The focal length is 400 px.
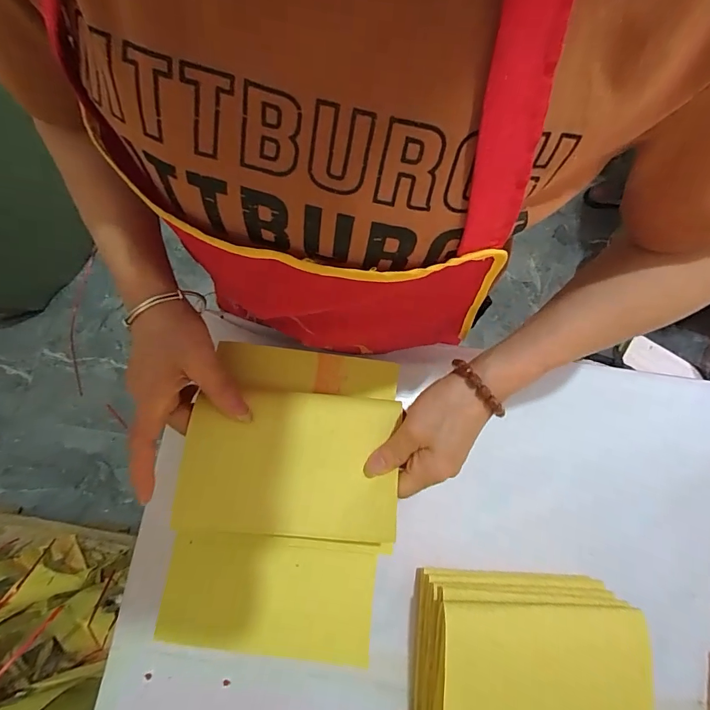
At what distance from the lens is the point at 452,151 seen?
14.4 cm

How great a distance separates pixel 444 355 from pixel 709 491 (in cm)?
29.5

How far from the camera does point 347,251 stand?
7.10 inches

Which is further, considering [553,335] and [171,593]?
[171,593]

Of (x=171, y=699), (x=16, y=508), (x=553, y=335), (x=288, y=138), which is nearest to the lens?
(x=288, y=138)

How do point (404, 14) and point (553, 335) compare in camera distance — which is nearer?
point (404, 14)

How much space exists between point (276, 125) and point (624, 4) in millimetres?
118

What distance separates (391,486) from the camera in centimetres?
30.1

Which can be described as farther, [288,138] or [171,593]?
[171,593]

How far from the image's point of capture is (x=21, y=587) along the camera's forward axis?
2.576 feet

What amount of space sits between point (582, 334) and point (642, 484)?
0.257 m

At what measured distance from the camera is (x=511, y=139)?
14.3cm

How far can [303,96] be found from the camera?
14.5 cm

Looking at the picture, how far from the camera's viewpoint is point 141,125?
158mm

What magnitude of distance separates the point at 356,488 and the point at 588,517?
29.6 cm

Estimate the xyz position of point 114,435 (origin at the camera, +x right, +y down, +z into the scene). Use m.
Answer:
(-0.789, 0.265, 1.303)

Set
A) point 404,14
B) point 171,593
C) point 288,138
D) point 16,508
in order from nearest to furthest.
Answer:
point 404,14
point 288,138
point 171,593
point 16,508

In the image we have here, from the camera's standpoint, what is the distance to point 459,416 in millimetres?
268

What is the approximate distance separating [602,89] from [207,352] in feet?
0.855

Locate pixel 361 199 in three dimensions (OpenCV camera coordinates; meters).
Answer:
(0.002, -0.062, 0.160)

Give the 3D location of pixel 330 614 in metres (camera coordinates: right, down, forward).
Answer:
(-0.019, 0.200, 0.307)

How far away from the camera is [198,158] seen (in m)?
0.162

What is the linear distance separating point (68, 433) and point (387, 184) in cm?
149.3
